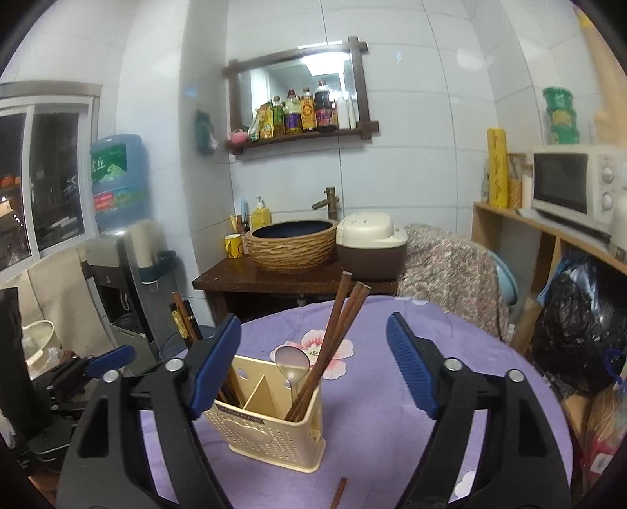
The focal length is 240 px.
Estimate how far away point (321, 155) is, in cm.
109.7
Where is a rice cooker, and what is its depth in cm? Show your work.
Position in the image: (371, 248)
Opposite edges: (337, 246), (406, 246)
Span in the image = 406 - 337 = 69 px
Actual span ≈ 21.7 cm
Distance = focal length * actual span / span in the image = 240 * 21.7 / 69 = 75.5 cm
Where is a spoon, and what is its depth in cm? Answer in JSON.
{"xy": [292, 361], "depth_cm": 21.5}
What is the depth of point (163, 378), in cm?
6.9
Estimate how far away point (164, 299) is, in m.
0.905
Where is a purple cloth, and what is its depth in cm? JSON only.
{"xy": [375, 432], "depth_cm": 26.6}
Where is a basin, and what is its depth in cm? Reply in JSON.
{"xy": [290, 246], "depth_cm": 80.8}
